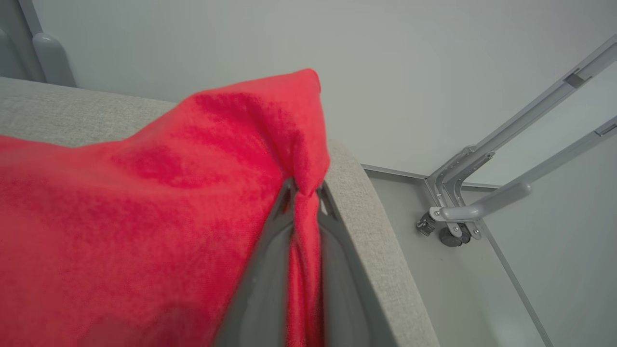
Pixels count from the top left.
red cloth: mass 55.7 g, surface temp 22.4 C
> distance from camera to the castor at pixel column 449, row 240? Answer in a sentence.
The castor at pixel column 449, row 240 sits 69 cm from the camera.
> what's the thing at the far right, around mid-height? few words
grey metal frame on castors
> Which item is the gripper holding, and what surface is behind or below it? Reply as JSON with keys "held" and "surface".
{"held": "red cloth", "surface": "speckled grey tabletop"}
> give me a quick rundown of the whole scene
A dark two-fingered gripper is pinching a piece of red fabric above a speckled grey table. Behind the table are plain pale panels or walls and a grey floor, with a wheeled metal frame off to the right.
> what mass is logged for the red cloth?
The red cloth's logged mass is 55.7 g.
